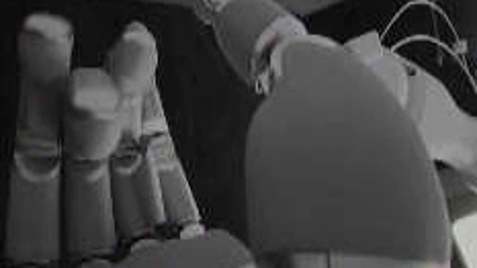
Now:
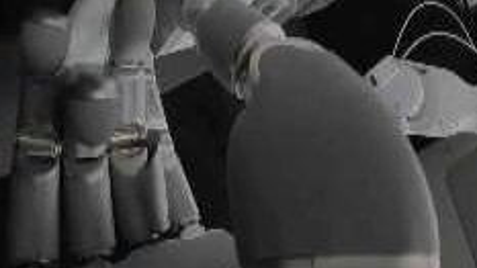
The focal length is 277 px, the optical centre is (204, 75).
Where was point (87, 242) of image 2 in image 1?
on the gripper
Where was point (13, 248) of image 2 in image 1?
on the gripper
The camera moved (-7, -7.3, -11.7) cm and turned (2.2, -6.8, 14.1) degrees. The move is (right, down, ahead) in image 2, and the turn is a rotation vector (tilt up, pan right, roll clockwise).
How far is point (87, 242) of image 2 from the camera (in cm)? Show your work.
In image 1: it moves with the camera, so can't triangulate
Depth by eye ≈ 8.0 cm
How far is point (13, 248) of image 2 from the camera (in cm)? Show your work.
In image 1: it moves with the camera, so can't triangulate
Depth by eye ≈ 6.9 cm
